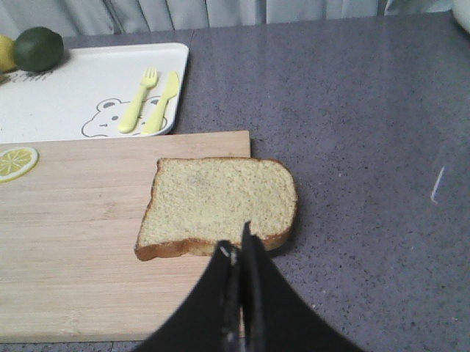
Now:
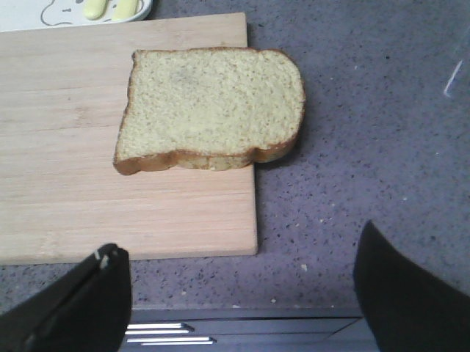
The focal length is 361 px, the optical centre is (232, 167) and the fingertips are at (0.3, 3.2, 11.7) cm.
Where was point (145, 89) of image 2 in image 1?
[165, 189]
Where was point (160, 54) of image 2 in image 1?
[180, 161]
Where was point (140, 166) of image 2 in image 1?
[157, 253]
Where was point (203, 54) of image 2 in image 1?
[214, 162]
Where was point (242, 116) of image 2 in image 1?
[245, 211]
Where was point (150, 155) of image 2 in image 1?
[167, 242]
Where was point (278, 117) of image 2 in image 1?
[275, 213]
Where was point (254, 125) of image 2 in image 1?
[255, 219]
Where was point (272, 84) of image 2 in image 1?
[270, 186]
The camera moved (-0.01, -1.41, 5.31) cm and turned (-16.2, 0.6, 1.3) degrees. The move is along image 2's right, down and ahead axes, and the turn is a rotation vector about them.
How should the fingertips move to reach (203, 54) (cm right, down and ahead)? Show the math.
Same point in image 1: (214, 162)
Lens distortion: small
Without the rotation = (214, 162) rotated by (16.2, -0.6, -1.3) degrees = (208, 57)
Shift in x = 208 − 203 = 5 px, too small to triangulate
Depth ≈ 30.8 cm
Right of the camera = (x − centre x) × depth / focal length = (203 − 232) × 30.8 / 361 = -2.5 cm
Down from the camera = (y − centre y) × depth / focal length = (54 − 167) × 30.8 / 361 = -9.6 cm
Offset = (right, down, depth) − fingertips = (-2.5, -9.6, 30.8) − (0.3, 3.2, 11.7) = (-2.8, -12.8, 19.1) cm
If I closed now, would that point be between the fingertips? no
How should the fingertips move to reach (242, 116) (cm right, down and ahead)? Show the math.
Same point in image 1: (245, 211)
Lens distortion: small
Without the rotation = (245, 211) rotated by (16.2, -0.6, -1.3) degrees = (241, 108)
Shift in y = 108 − 116 = -8 px, too small to triangulate
Depth ≈ 27.2 cm
Right of the camera = (x − centre x) × depth / focal length = (242 − 232) × 27.2 / 361 = 0.8 cm
Down from the camera = (y − centre y) × depth / focal length = (116 − 167) × 27.2 / 361 = -3.8 cm
Offset = (right, down, depth) − fingertips = (0.8, -3.8, 27.2) − (0.3, 3.2, 11.7) = (0.5, -7.0, 15.5) cm
If I closed now, would that point be between the fingertips? no
